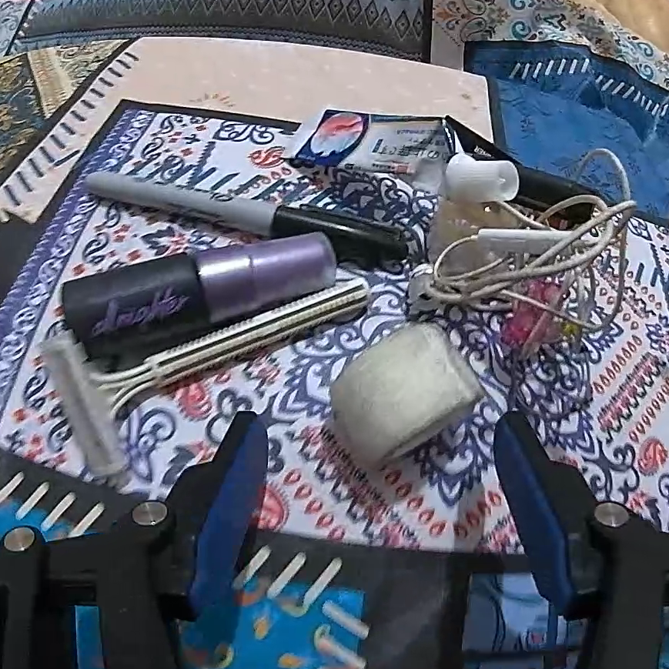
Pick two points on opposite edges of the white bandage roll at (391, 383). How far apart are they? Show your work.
True size: about 2.6 cm
Edges: (368, 348), (428, 439)
Size in the image = sqrt((428 - 368)^2 + (439 - 348)^2) = 109 px
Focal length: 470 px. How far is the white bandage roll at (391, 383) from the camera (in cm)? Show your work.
Depth = focal length * true size / size in the image = 470 * 2.6 / 109 = 11.2 cm
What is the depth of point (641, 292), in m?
0.197
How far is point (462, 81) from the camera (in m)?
0.262
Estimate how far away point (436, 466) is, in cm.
13.8
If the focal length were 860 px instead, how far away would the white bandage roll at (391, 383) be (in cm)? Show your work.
Depth = focal length * true size / size in the image = 860 * 2.6 / 109 = 20.5 cm
